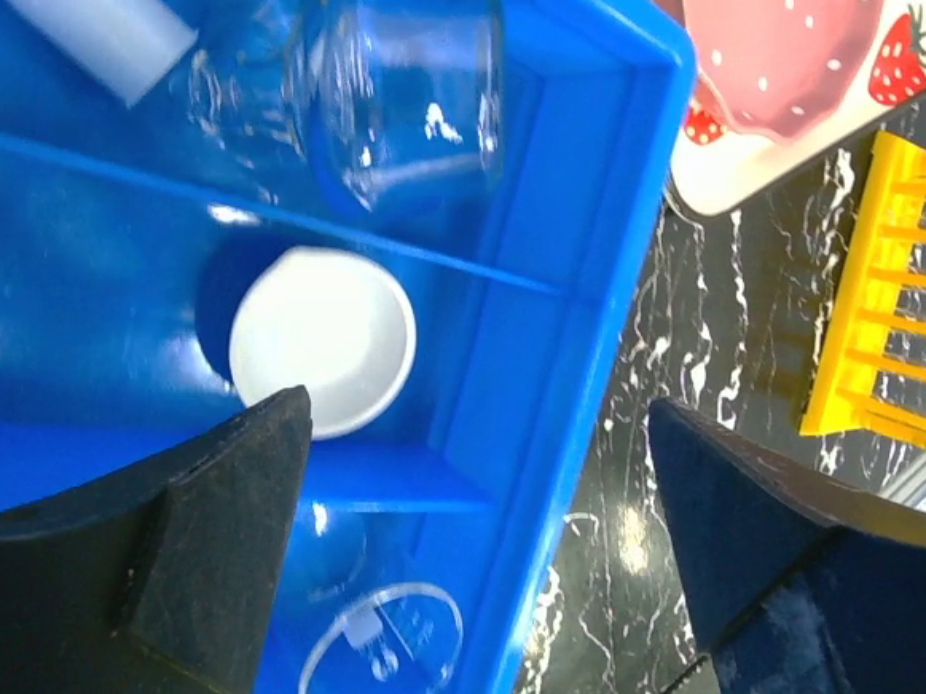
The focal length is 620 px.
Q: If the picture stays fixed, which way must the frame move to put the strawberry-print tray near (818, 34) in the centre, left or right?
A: Right.
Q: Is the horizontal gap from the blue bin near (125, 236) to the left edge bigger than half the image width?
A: No.
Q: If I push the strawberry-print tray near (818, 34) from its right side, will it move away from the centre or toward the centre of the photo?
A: Toward the centre.
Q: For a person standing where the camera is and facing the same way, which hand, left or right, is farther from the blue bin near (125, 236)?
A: Right.
